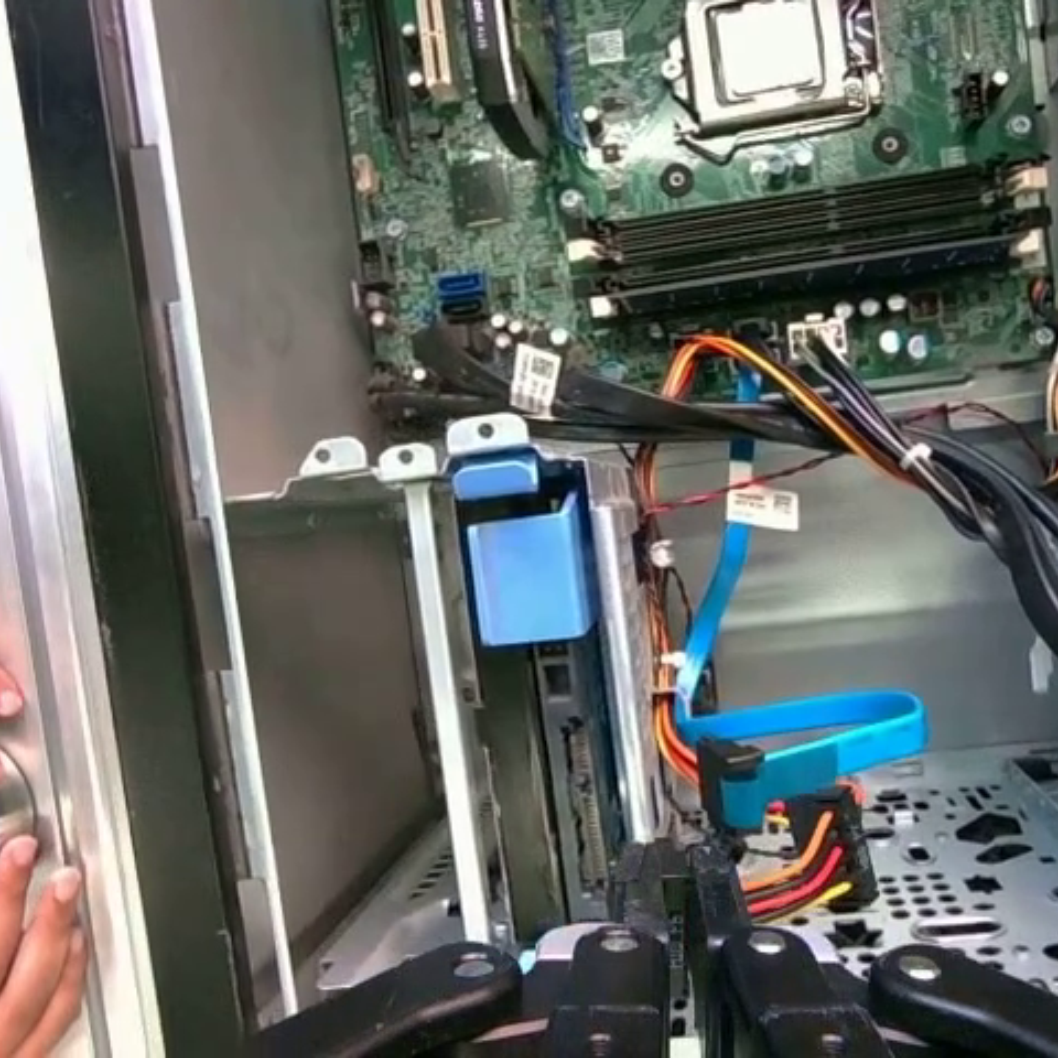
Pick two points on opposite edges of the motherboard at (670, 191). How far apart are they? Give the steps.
Actual span ≈ 23.9 cm
Endpoints: (356, 196), (1043, 187)
Span in pixels = √((1043 − 356)² + (196 − 187)²) = 687 px
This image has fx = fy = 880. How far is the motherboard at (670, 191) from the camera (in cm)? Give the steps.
Distance = focal length × actual span ÷ span in pixels = 880 × 23.9 ÷ 687 = 30.6 cm
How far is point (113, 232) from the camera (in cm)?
17.1
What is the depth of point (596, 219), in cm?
29.9
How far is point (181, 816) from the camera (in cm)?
17.6
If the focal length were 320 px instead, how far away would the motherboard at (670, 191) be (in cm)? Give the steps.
Distance = focal length × actual span ÷ span in pixels = 320 × 23.9 ÷ 687 = 11.1 cm
